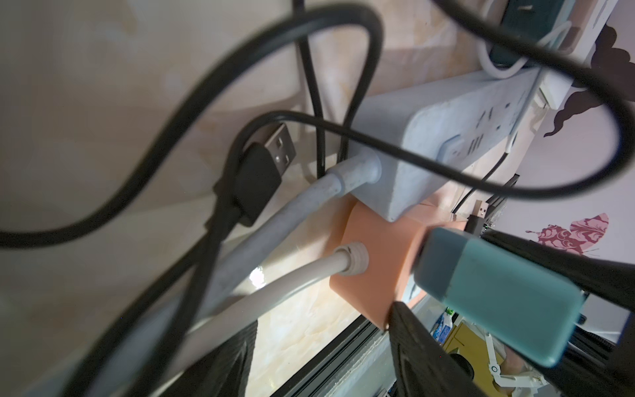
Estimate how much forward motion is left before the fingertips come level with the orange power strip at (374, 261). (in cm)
1.1 cm

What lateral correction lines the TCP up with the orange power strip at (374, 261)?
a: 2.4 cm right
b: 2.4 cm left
a: 2.4 cm right

